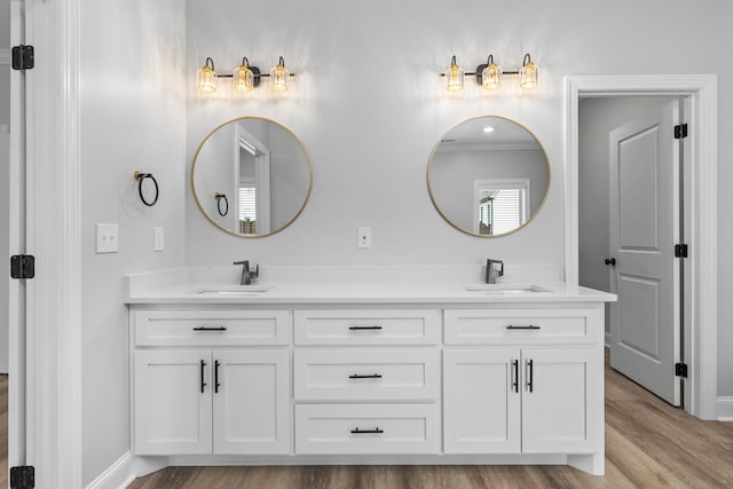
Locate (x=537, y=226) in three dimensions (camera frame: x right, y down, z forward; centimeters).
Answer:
(101, -11, 260)

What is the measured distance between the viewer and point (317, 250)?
8.61 ft

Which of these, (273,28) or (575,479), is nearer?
(575,479)

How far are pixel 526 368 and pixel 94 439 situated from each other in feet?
6.03

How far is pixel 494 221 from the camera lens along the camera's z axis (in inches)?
102

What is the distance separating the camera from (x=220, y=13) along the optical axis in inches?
103

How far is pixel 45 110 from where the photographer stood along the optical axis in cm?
159

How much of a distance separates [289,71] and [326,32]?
32cm

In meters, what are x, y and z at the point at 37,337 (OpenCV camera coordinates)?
(-1.18, 0.33, 1.59)

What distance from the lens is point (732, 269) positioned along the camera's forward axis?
261cm

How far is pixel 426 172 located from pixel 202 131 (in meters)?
1.36

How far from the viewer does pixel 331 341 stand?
2.02 metres

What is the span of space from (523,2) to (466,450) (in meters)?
2.47

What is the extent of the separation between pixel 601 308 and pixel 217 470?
1.94 metres

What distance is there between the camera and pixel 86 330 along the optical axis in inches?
67.4

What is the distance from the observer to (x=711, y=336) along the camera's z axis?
2.60m

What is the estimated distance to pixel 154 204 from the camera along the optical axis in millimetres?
2176

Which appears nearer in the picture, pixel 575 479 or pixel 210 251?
pixel 575 479

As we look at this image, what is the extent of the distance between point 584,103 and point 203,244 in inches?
159

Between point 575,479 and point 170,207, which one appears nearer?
point 575,479

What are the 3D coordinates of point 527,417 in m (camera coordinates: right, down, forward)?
(0.73, 0.79, 2.01)
